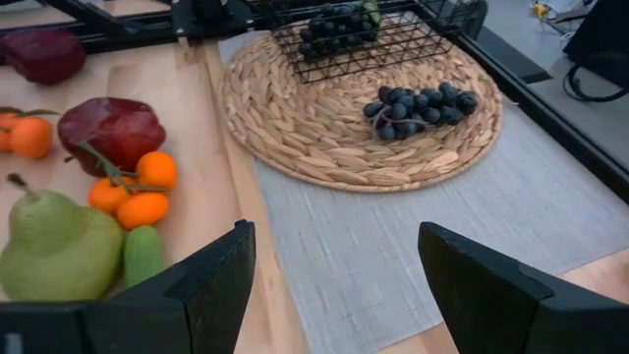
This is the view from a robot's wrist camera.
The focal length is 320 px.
- fingertip distance (the cucumber at x=142, y=242): 21cm.
- the pear forward separation from fingertips along the tool axis: 9cm.
- the pear lateral offset from jaws: Left 18cm.
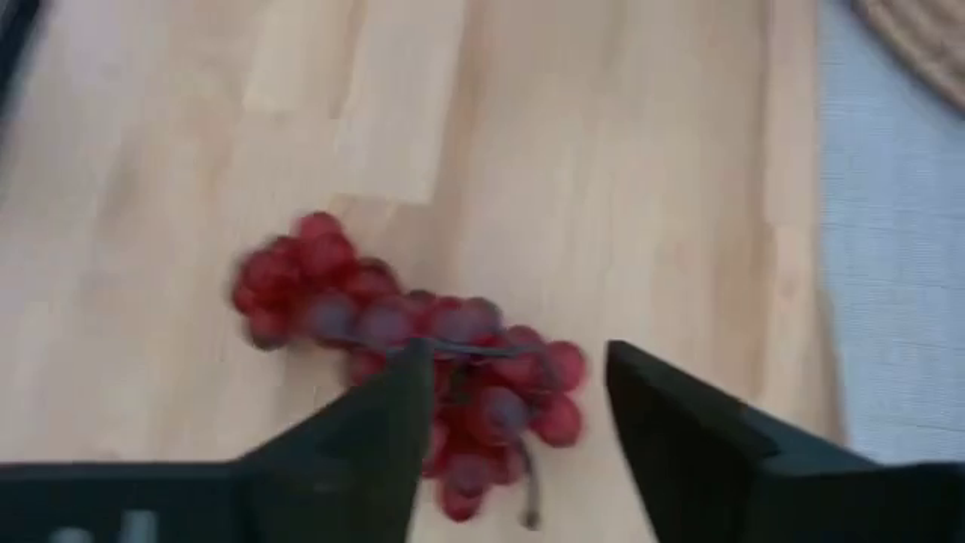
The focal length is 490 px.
- fingertip distance (the red fruit at x=558, y=421): 5cm.
